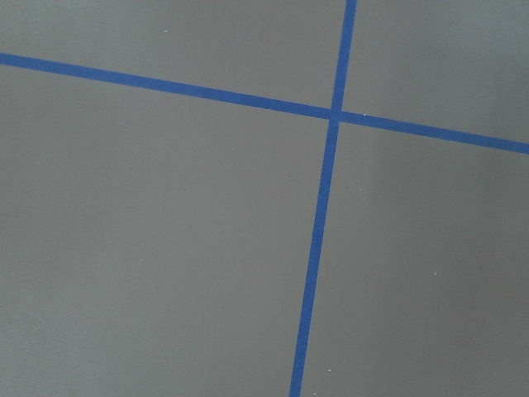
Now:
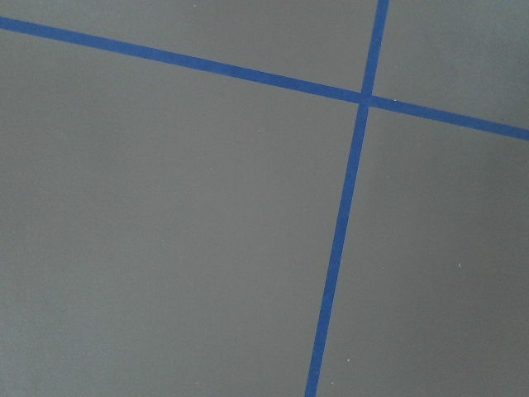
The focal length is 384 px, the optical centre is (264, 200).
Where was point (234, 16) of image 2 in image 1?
[204, 40]
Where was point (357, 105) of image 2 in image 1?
[328, 121]
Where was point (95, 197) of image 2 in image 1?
[74, 220]
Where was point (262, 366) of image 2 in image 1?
[244, 381]
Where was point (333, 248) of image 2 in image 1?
[310, 261]
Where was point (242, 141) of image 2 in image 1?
[217, 159]
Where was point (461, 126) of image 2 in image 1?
[431, 138]
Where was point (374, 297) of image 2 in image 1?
[352, 308]
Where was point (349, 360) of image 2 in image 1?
[330, 371]
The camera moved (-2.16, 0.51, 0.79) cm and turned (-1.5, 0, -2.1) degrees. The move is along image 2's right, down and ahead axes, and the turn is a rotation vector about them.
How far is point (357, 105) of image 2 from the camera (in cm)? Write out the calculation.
Match in image 1: (328, 121)
Lens distortion: small
Corrected for the turn = (328, 121) rotated by (1.5, 0, 2.1) degrees = (331, 113)
Parallax in x = 331 - 357 = -26 px
Pixels from centre = 331 - 264 = 67 px
Depth = (focal length * move right - pixels from centre * move ahead) / parallax = (384 * (-2.16) - 67 * 0.79) / (-26) = (-829.44 - 52.93) / (-26) = -882.37 / (-26) = 33.9 cm
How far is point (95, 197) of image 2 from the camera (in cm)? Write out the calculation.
Match in image 1: (74, 220)
Lens distortion: small
Corrected for the turn = (74, 220) rotated by (1.5, 0, 2.1) degrees = (74, 203)
Parallax in x = 74 - 95 = -21 px
Pixels from centre = 74 - 264 = -190 px
Depth = (focal length * move right - pixels from centre * move ahead) / parallax = (384 * (-2.16) - (-190) * 0.79) / (-21) = (-829.44 - (-150.1)) / (-21) = -679.34 / (-21) = 32.3 cm
